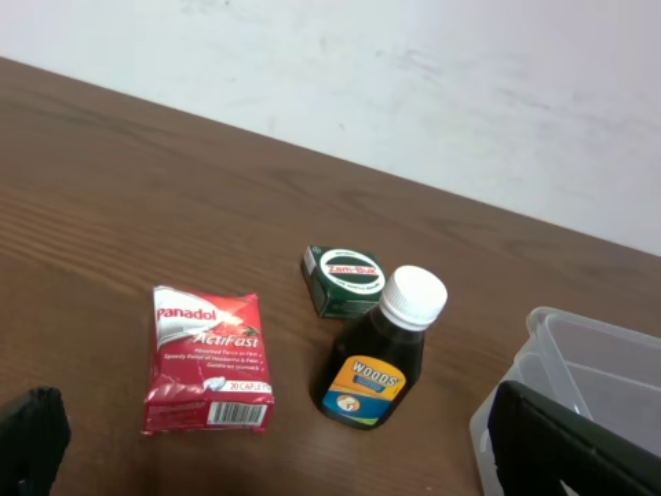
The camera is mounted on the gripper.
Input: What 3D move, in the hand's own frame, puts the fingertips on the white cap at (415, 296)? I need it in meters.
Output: The fingertips will meet the white cap at (415, 296) after a gripper-frame move of 0.074 meters to the right, 0.047 meters down and 0.119 meters forward.
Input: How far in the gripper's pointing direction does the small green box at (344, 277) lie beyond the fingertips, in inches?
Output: Moving straight along its axis, the tool tip reaches the level of the small green box at (344, 277) after 9.5 inches.
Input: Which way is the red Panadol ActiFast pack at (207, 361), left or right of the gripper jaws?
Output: The lateral correction needed for the red Panadol ActiFast pack at (207, 361) is to the left.
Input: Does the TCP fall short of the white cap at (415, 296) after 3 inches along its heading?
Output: yes
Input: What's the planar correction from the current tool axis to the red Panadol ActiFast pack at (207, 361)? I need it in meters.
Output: In the gripper's frame, pointing the fingers straight at the red Panadol ActiFast pack at (207, 361) calls for a shift of 0.033 meters to the left and 0.094 meters down.
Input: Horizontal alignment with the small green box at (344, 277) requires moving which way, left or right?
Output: Aligning the TCP with the small green box at (344, 277) requires a shift to the right.
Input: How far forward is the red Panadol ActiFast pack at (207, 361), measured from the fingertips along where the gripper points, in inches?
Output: Depth-wise, along the approach, the red Panadol ActiFast pack at (207, 361) lies in front of the fingers by 5.0 inches.
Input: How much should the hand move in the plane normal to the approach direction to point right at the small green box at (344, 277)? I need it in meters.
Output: The in-plane displacement from the gripper axis to the small green box at (344, 277) amounts to 0.062 meters to the right and 0.106 meters down.
